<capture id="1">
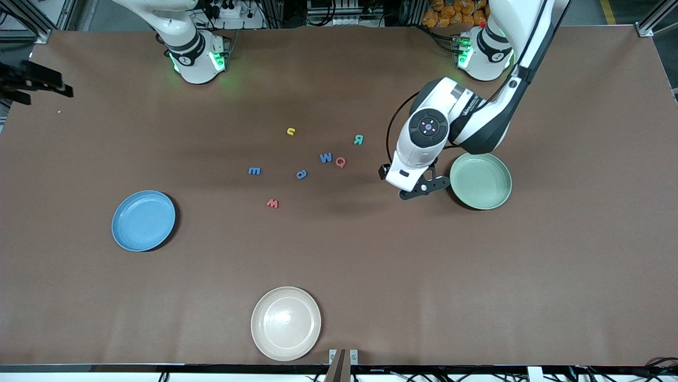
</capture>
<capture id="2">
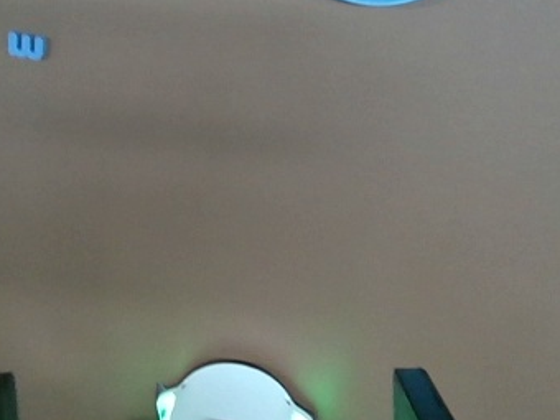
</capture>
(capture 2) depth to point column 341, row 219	66.7 cm
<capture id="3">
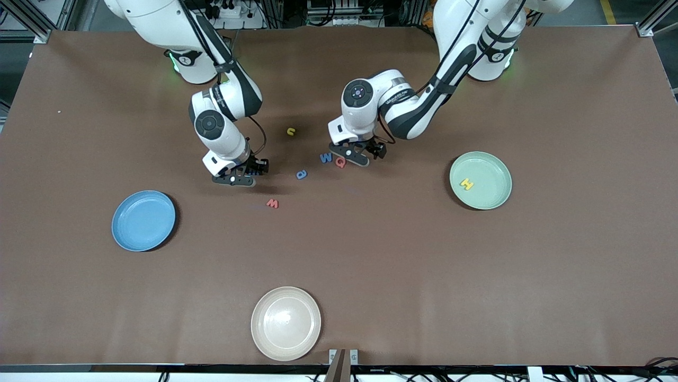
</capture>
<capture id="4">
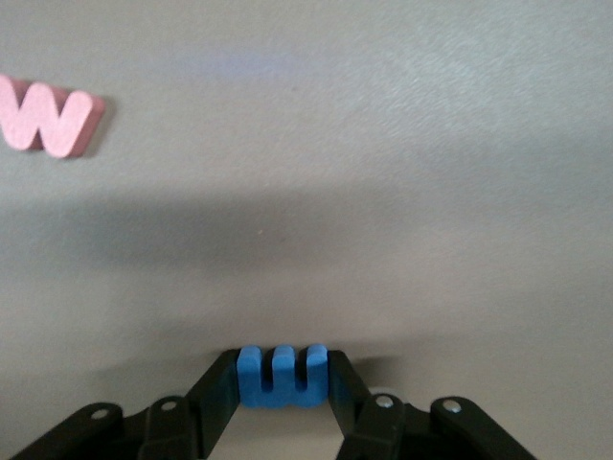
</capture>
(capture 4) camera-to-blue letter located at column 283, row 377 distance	14.2 cm
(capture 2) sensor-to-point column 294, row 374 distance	76.1 cm
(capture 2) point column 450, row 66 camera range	58.6 cm
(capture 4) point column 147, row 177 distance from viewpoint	13.8 cm
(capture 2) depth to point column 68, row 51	61.2 cm
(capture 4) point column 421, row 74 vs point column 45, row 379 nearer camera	point column 421, row 74
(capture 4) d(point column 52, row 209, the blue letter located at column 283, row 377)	11.0 cm
